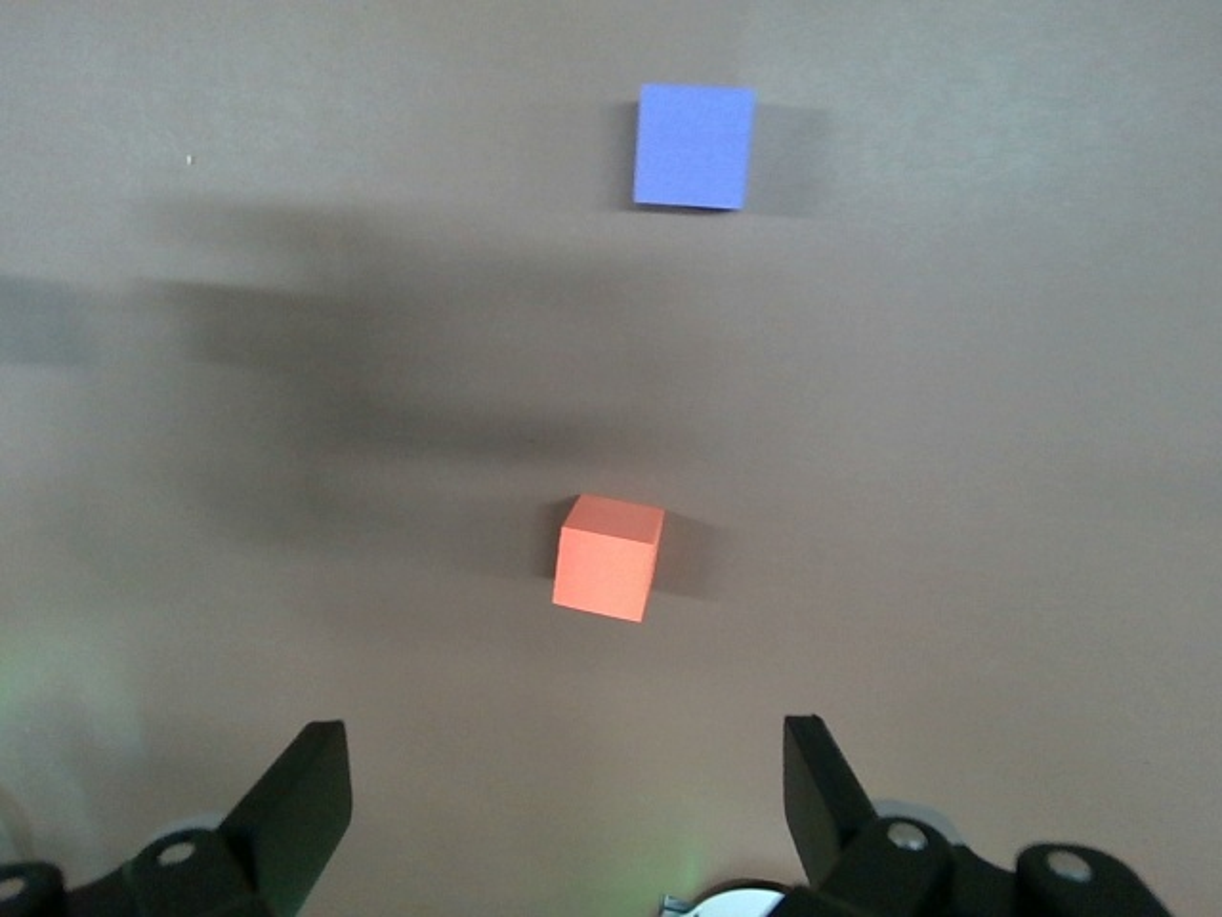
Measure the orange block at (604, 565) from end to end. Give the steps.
Actual span ≈ 7.9 cm
Edges: (596, 612), (617, 501)
Span in the image = √((617 - 596)² + (612 - 501)²) = 113 px
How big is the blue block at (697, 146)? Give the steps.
Actual span ≈ 5.9 cm
Edges: (639, 142), (749, 150)
Span in the image = √((749 - 639)² + (150 - 142)²) = 110 px
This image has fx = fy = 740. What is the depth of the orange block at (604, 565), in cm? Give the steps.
Distance from the camera = focal length × actual span / span in the image = 740 × 7.9 / 113 = 51.7 cm
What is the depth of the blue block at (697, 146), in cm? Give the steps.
Distance from the camera = focal length × actual span / span in the image = 740 × 5.9 / 110 = 39.7 cm
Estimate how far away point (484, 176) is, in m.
0.477
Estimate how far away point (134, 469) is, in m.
0.605
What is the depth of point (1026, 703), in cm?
53.9
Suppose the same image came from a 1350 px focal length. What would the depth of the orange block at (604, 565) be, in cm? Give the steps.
Distance from the camera = focal length × actual span / span in the image = 1350 × 7.9 / 113 = 94.4 cm
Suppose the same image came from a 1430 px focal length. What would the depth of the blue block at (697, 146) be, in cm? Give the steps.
Distance from the camera = focal length × actual span / span in the image = 1430 × 5.9 / 110 = 76.7 cm
